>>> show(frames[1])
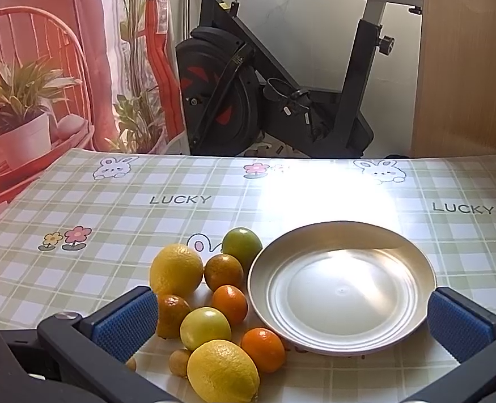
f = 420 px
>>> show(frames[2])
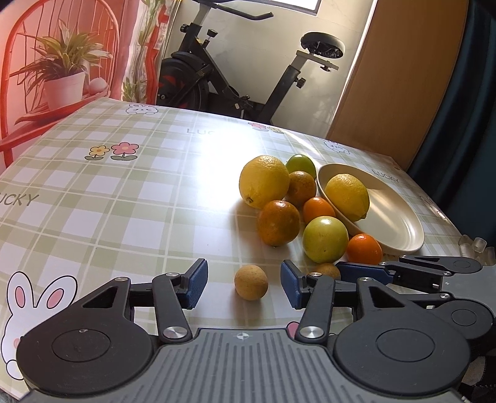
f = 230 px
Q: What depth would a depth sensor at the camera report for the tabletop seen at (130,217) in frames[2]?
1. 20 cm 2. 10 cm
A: 1. 20 cm
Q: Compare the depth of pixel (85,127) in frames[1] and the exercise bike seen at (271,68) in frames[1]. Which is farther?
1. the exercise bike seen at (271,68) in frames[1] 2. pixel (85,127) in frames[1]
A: 1. the exercise bike seen at (271,68) in frames[1]
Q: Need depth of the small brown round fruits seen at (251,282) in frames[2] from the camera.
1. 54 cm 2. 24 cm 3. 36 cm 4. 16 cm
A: 4. 16 cm
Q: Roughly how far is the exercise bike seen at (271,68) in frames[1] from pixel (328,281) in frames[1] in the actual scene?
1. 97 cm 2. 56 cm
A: 1. 97 cm
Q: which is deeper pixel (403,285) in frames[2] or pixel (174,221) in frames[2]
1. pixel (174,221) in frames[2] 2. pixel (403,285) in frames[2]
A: 1. pixel (174,221) in frames[2]
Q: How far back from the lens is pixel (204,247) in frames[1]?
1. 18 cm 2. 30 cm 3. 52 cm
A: 3. 52 cm
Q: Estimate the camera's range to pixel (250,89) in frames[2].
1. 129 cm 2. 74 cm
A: 1. 129 cm
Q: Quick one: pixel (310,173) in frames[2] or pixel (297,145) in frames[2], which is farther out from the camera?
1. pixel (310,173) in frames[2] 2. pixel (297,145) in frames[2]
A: 2. pixel (297,145) in frames[2]
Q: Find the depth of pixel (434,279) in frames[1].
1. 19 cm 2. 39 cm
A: 2. 39 cm
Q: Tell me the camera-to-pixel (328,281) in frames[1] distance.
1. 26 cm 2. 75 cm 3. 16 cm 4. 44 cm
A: 4. 44 cm
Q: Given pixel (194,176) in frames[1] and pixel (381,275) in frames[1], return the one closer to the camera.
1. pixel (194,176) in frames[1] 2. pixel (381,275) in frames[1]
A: 2. pixel (381,275) in frames[1]
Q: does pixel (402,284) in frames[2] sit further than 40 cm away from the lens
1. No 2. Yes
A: 1. No
